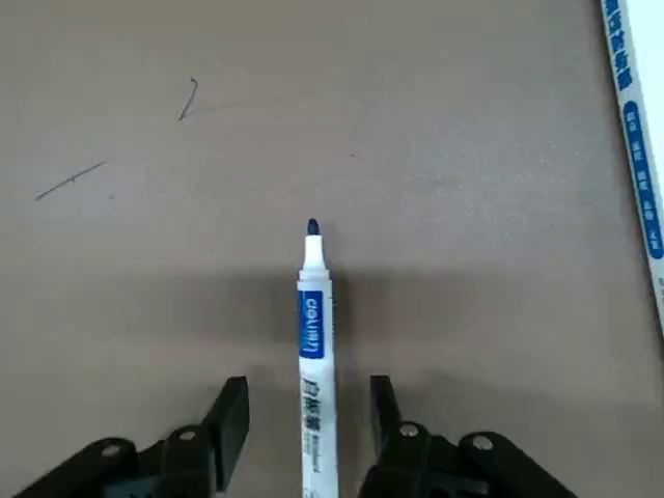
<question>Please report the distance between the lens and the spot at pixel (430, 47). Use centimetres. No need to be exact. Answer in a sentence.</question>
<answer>From where the picture was taken, the spot at pixel (430, 47) is about 17 centimetres away.</answer>
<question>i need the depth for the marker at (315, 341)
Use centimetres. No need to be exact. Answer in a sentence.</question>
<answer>The camera sees the marker at (315, 341) at a depth of 15 centimetres.</answer>
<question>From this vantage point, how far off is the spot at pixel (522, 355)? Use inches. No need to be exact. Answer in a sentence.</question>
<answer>The spot at pixel (522, 355) is at a depth of 6 inches.</answer>
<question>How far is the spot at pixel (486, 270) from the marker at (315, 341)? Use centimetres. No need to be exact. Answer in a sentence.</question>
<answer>The segment joining the spot at pixel (486, 270) and the marker at (315, 341) has a length of 7 centimetres.</answer>
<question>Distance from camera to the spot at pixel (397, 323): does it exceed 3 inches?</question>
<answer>yes</answer>
